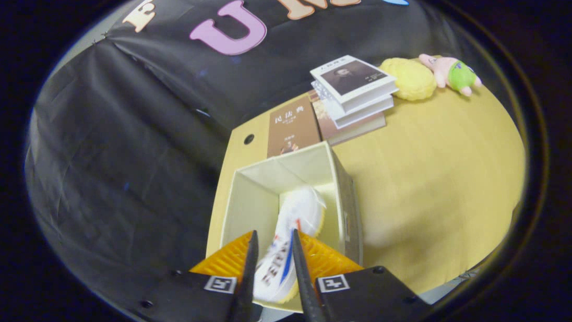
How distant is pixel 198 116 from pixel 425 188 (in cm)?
101.8

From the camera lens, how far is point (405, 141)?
0.331m

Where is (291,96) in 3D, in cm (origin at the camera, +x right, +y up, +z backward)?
(3.1, 38.2, -83.2)

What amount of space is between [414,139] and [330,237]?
32.0 centimetres

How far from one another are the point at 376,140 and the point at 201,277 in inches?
17.16

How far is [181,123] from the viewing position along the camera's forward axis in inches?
29.19

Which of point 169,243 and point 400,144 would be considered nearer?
point 400,144

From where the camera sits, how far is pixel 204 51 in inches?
23.30

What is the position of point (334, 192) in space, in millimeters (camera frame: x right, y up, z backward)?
(105, -78, -354)

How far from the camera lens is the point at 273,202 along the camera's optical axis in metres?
0.401

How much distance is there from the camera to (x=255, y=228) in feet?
1.064

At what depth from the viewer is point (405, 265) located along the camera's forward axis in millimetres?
200

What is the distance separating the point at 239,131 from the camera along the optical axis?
798mm

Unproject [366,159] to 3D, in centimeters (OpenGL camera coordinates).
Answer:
(18.9, 0.6, -37.3)

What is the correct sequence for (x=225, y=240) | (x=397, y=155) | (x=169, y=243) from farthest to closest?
(x=169, y=243), (x=397, y=155), (x=225, y=240)

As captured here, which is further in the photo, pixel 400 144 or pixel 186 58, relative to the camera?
pixel 186 58

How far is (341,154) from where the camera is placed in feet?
1.374

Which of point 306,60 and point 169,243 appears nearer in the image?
point 169,243

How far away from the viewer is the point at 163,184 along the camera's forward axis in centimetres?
59.6

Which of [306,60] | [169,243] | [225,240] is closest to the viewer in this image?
[225,240]

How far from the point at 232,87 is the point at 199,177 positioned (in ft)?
1.787

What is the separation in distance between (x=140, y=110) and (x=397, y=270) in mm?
1107

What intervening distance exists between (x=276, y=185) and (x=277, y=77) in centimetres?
64.1
